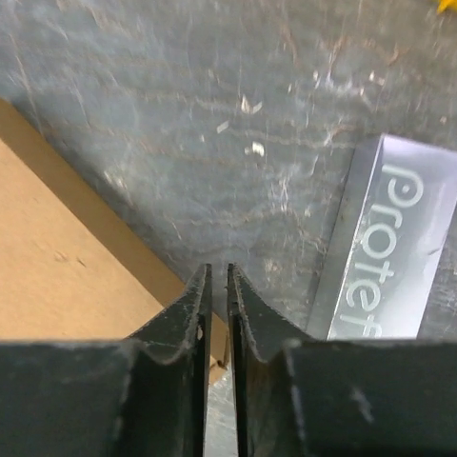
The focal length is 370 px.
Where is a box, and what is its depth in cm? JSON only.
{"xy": [404, 183], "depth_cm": 17.3}
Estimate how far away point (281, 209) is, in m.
0.21
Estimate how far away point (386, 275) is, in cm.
17.7
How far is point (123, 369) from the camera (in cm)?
3.5
